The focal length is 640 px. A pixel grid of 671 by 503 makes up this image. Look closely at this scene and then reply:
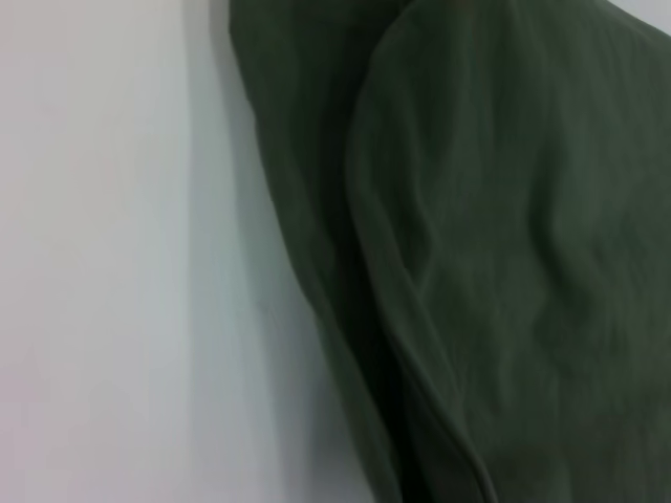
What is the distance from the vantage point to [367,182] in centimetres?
22.5

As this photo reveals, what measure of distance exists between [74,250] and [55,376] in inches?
1.34

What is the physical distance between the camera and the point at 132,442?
175 millimetres

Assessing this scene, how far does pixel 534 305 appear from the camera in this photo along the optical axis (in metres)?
0.239

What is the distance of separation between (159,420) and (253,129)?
98mm

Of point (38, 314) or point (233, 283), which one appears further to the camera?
point (233, 283)

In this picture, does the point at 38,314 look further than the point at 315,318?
No

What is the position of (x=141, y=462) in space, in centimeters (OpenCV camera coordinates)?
(-5.1, 5.6, 17.5)

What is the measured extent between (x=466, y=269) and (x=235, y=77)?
0.104m

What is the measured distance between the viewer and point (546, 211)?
24.8 cm

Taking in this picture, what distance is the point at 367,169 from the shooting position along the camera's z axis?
0.227 m

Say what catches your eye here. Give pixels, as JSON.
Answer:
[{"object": "shirt", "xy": [504, 263]}]

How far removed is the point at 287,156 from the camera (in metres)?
0.217

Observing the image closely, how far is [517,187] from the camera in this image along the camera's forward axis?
242mm

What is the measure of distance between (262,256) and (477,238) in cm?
7.9

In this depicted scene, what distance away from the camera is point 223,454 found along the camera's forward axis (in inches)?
7.41

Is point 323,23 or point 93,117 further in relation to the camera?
point 323,23

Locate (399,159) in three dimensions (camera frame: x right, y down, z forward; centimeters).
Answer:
(2.6, -3.5, 23.4)
